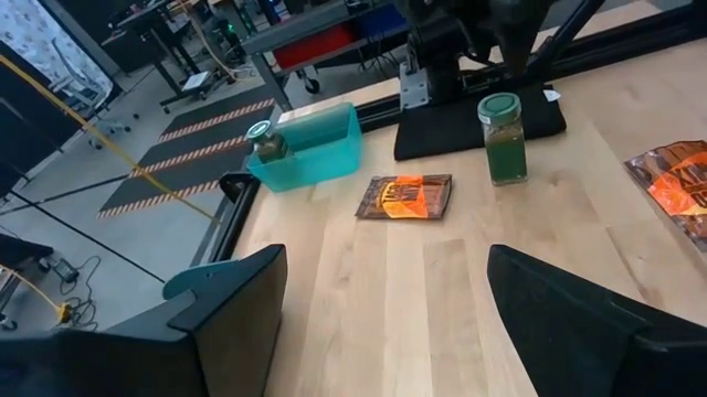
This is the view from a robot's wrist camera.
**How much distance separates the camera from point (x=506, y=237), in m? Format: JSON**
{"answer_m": 0.395}

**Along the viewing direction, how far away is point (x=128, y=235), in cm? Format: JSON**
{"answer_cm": 258.5}

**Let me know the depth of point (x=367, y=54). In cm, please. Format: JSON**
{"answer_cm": 290.3}

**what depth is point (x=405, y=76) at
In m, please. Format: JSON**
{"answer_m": 0.706}

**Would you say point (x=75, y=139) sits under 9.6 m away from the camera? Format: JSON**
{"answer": true}

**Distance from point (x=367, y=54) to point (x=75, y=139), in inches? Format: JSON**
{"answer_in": 179.4}

